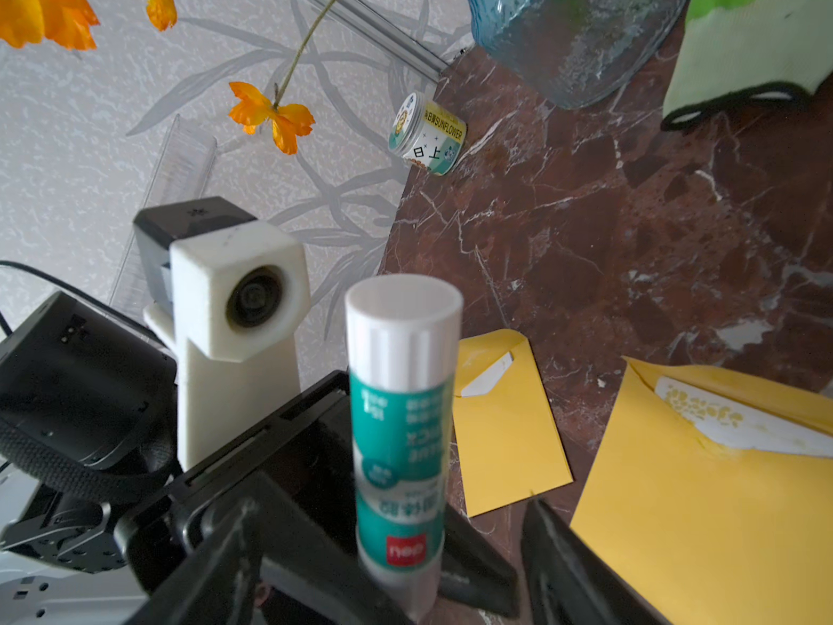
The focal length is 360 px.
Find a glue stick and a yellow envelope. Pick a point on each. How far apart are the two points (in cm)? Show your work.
Glue stick: pixel (406, 552), depth ≈ 8.8 cm
Yellow envelope: pixel (747, 537), depth ≈ 16.5 cm
Difference across the image ≈ 16.6 cm
Depth difference = 16.5 - 8.8 = 7.7 cm
Straight-line distance = sqrt(difference across the image^2 + depth difference^2) = sqrt(16.6^2 + 7.7^2) = 18.3 cm
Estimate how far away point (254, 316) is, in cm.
10.8
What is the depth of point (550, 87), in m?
0.321
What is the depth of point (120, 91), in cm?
56.7
